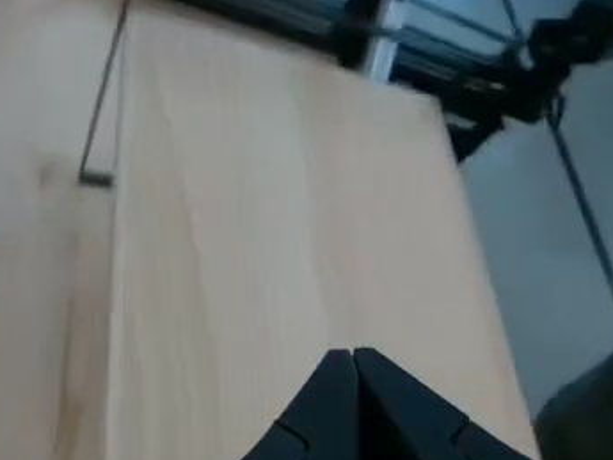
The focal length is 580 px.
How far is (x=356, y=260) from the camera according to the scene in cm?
27.5

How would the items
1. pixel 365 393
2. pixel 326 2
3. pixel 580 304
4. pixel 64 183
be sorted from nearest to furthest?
pixel 365 393 → pixel 64 183 → pixel 326 2 → pixel 580 304

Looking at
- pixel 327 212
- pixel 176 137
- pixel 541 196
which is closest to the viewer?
pixel 176 137

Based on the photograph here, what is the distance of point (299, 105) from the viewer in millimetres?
313

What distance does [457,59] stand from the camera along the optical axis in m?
0.690

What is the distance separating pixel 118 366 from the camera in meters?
0.196

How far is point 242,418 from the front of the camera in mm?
207

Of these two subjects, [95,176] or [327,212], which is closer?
[327,212]

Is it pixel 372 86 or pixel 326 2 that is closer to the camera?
pixel 372 86

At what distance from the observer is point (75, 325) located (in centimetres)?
34.2

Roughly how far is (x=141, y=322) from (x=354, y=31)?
45.1cm

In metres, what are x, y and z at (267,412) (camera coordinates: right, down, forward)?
(-0.015, 0.069, 0.213)

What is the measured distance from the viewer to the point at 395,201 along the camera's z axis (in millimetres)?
310

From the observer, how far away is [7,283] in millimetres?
337

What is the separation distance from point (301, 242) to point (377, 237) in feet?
0.151

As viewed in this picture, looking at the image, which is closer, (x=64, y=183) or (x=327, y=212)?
(x=327, y=212)

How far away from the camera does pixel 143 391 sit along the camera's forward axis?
19.5 cm

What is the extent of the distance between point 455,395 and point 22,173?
30.6 cm

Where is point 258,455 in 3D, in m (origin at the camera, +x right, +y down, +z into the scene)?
(-0.006, 0.026, 0.065)

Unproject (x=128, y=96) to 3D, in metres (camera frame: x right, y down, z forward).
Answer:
(-0.081, -0.060, 0.263)

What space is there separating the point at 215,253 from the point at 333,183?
82mm

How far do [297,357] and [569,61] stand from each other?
22.49 inches

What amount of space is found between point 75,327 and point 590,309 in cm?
209.4
